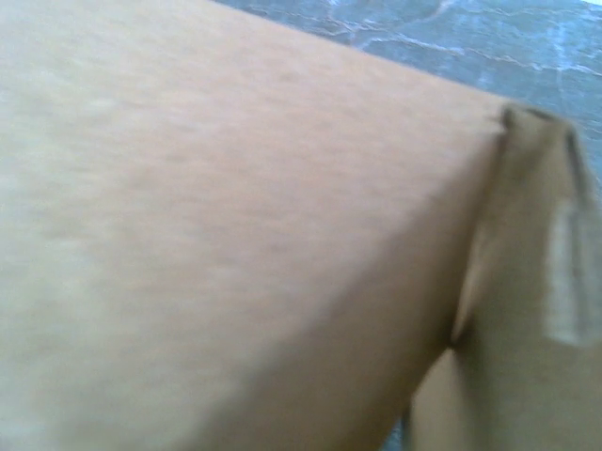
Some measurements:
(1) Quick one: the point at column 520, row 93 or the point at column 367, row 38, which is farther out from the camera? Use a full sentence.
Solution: Ranking the point at column 367, row 38 and the point at column 520, row 93 by depth, the farther comes out as the point at column 367, row 38.
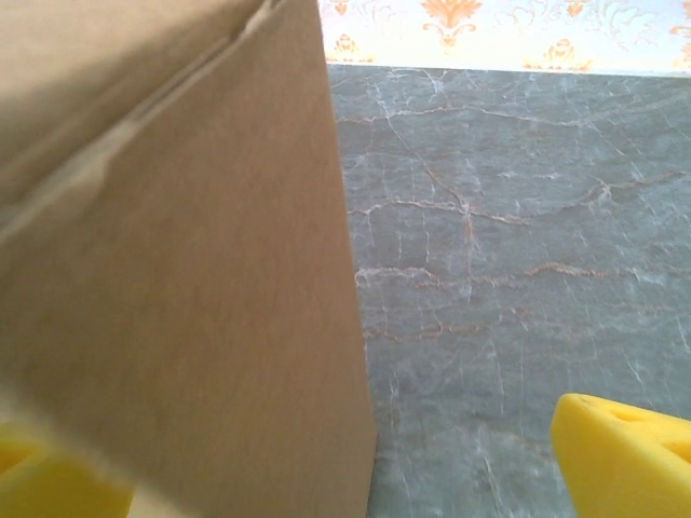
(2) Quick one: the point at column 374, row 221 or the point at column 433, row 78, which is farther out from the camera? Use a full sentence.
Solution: Ranking the point at column 433, row 78 and the point at column 374, row 221 by depth, the farther comes out as the point at column 433, row 78.
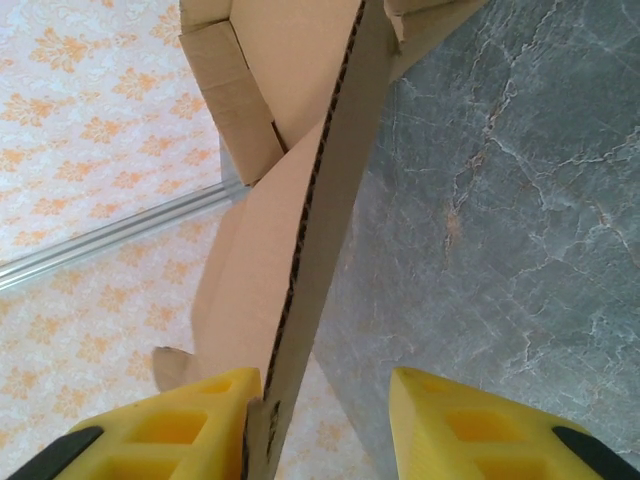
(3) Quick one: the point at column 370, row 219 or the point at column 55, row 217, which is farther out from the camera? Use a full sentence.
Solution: Ranking the point at column 55, row 217 and the point at column 370, row 219 by depth, the farther comes out as the point at column 55, row 217.
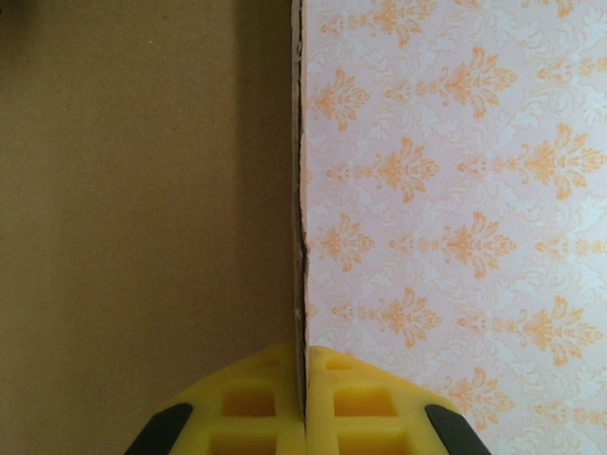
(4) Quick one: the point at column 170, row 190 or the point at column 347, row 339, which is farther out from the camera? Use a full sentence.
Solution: Ranking the point at column 347, row 339 and the point at column 170, row 190 by depth, the farther comes out as the point at column 347, row 339.
